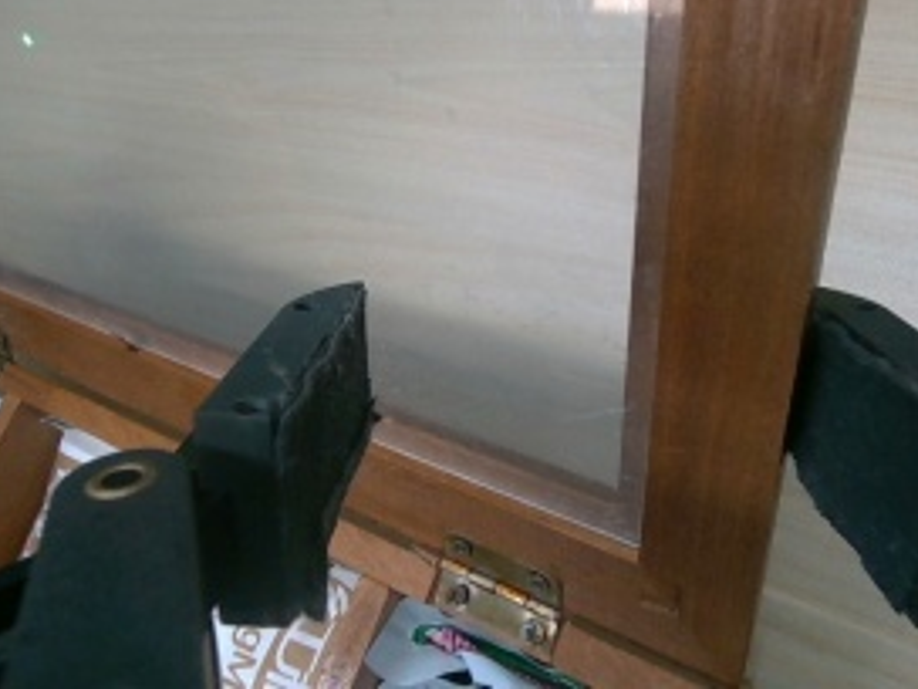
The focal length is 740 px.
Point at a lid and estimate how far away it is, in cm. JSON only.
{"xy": [234, 89], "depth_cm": 30.1}
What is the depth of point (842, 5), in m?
0.068
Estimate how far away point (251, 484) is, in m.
0.071
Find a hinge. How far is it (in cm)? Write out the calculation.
Pixel: (497, 596)
Edge pixels: (441, 573), (559, 622)
Size in the image = sqrt((559 - 441)^2 + (622 - 573)^2) = 128 px
Physical size: about 2.4 cm
Distance from the camera = focal length * physical size / size in the image = 740 * 2.4 / 128 = 13.9 cm
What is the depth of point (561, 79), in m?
0.243
